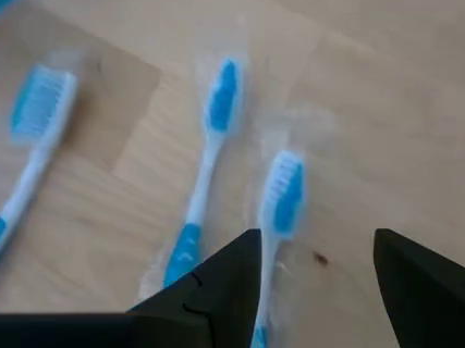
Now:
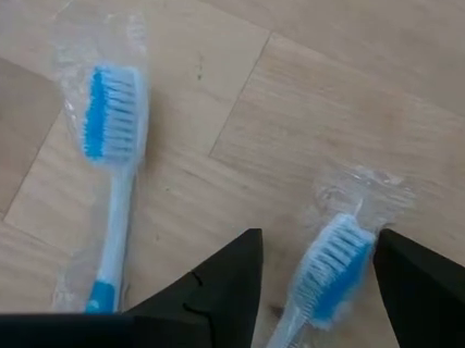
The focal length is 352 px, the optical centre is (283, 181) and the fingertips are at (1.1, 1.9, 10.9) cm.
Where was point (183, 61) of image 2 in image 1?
[254, 50]
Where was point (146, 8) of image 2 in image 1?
[231, 5]
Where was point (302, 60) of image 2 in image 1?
[349, 51]
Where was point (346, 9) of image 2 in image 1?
[391, 8]
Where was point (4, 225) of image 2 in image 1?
[111, 176]
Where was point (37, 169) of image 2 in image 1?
[138, 133]
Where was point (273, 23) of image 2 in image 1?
[330, 20]
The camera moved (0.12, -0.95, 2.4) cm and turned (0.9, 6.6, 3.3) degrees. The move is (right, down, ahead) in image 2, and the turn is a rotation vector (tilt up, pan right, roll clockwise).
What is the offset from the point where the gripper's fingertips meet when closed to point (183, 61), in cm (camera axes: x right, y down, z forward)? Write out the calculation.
In image 1: (254, 50)
Lens distortion: small
Without the rotation = (254, 50) rotated by (-0.9, -6.6, -3.3) degrees = (205, 57)
Parallax in x = 205 − 183 = 22 px
Pixels from centre = 205 − 283 = -78 px
Depth = (focal length × move right − pixels from centre × move ahead) ÷ parallax = (352 × 0.12 − (-78) × 2.4) ÷ 22 = (42.24 − (-187.2)) ÷ 22 = 229.44 ÷ 22 = 10.4 cm
Right of the camera = (x − centre x) × depth ÷ focal length = (183 − 283) × 10.4 ÷ 352 = -3.0 cm
Down from the camera = (y − centre y) × depth ÷ focal length = (61 − 181) × 10.4 ÷ 352 = -3.5 cm
Offset = (right, down, depth) − fingertips = (-3.0, -3.5, 10.4) − (1.1, 1.9, 10.9) = (-4.1, -5.4, -0.5) cm
Would the fingertips close on that exact spot? no
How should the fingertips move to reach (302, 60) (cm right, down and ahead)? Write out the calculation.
In image 1: (349, 51)
Lens distortion: small
Without the rotation = (349, 51) rotated by (-0.9, -6.6, -3.3) degrees = (300, 57)
Parallax in y = 57 − 60 = -3 px, too small to triangulate
Estimated depth ≈ 11.3 cm
Right of the camera = (x − centre x) × depth ÷ focal length = (302 − 283) × 11.3 ÷ 352 = 0.6 cm
Down from the camera = (y − centre y) × depth ÷ focal length = (60 − 181) × 11.3 ÷ 352 = -3.9 cm
Offset = (right, down, depth) − fingertips = (0.6, -3.9, 11.3) − (1.1, 1.9, 10.9) = (-0.5, -5.8, 0.4) cm
Would the fingertips close on that exact spot? no
